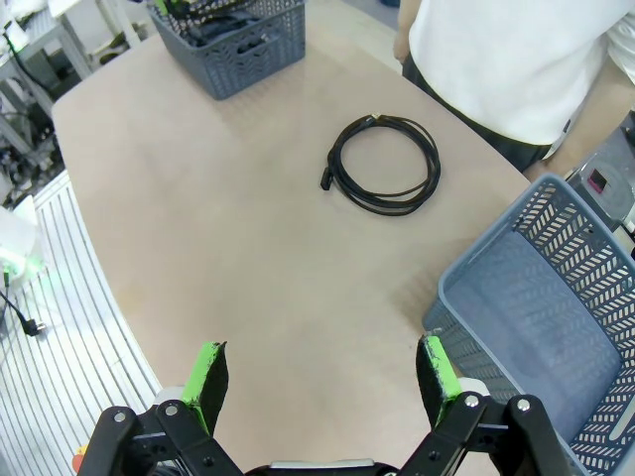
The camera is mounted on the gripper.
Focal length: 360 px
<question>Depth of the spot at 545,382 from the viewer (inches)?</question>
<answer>14.6 inches</answer>
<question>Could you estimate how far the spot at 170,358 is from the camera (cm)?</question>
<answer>41.6 centimeters</answer>
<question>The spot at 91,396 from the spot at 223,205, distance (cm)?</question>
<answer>43.3 centimeters</answer>
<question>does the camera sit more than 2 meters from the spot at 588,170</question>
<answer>No</answer>
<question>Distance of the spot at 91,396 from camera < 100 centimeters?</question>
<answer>Yes</answer>
